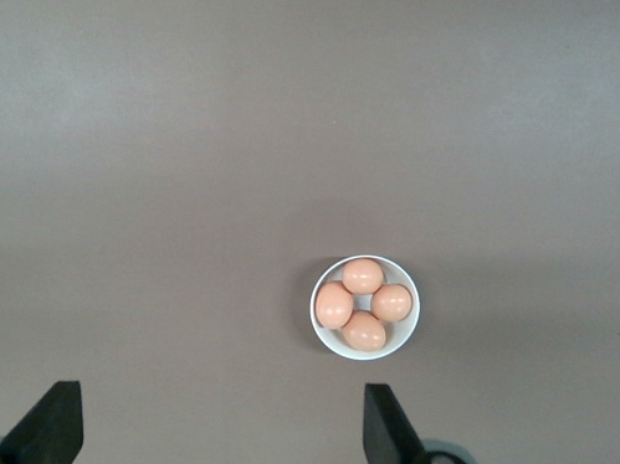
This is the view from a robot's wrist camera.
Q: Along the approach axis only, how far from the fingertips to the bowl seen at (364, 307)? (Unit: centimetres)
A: Estimated 37.5 cm.
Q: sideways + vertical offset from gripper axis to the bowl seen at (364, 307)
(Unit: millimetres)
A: It's 135 mm to the right and 84 mm down in the gripper's frame.
